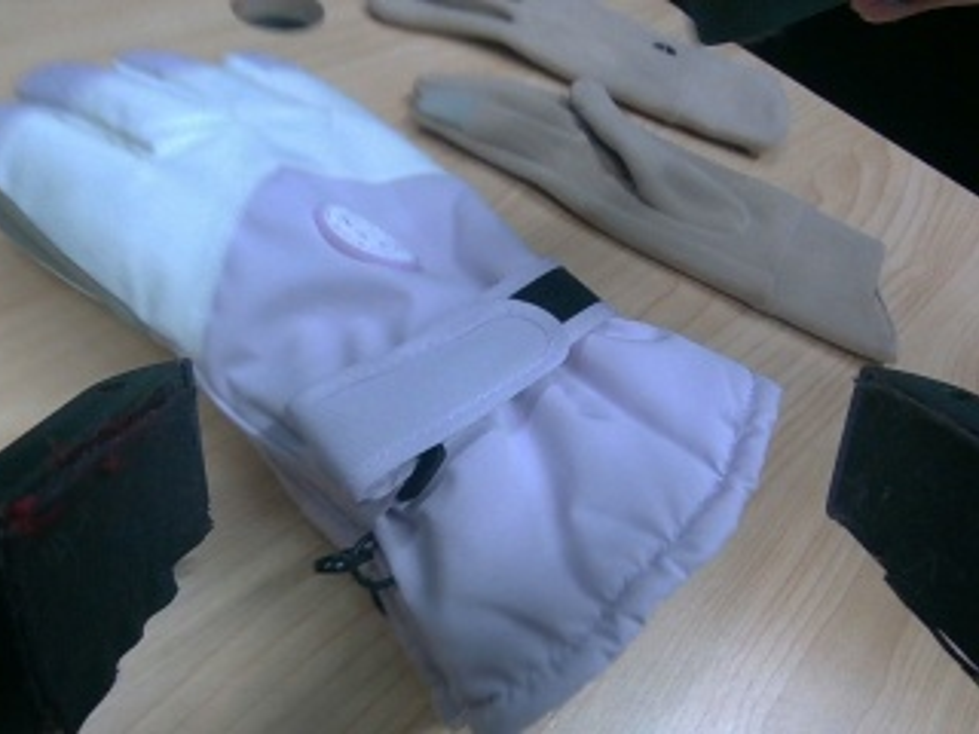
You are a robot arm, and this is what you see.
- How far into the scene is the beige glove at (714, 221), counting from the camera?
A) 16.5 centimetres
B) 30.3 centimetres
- B
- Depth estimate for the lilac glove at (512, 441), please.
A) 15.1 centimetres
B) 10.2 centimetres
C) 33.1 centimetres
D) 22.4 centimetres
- A
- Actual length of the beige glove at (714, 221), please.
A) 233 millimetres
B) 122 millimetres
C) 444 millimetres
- A
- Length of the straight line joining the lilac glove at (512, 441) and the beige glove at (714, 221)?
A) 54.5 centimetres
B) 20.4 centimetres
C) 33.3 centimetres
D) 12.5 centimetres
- B
